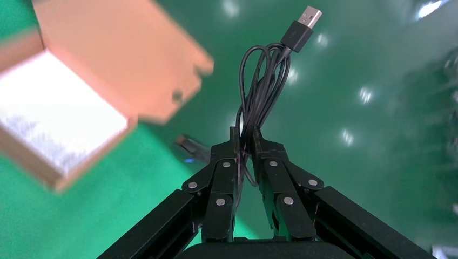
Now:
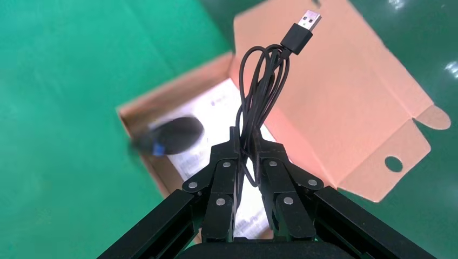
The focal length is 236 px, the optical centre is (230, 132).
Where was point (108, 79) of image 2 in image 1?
out of view
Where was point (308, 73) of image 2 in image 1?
[124, 34]
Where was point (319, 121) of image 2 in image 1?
[134, 68]
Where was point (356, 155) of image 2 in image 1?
[164, 88]
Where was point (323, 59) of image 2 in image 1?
[137, 23]
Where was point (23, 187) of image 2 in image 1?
out of view
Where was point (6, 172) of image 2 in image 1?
out of view
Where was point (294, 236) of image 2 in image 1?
on the gripper
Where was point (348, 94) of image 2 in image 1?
[158, 47]
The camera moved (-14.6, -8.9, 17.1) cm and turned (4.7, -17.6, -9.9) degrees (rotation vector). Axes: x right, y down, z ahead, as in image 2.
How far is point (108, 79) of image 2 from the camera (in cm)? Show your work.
In image 1: out of view, so can't triangulate
Estimated depth ≈ 35.3 cm
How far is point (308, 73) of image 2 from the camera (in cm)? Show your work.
In image 1: (124, 34)
Lens distortion: small
Without the rotation = (124, 34) rotated by (-4.7, 17.6, 9.9) degrees = (219, 53)
Shift in x = 219 - 308 = -89 px
Pixels from centre = 219 - 230 = -11 px
Depth = (focal length · move right - pixels from centre · move ahead) / shift = (236 · (-14.6) - (-11) · 17.1) / (-89) = (-3445.6 - (-188.1)) / (-89) = -3257.5 / (-89) = 36.6 cm
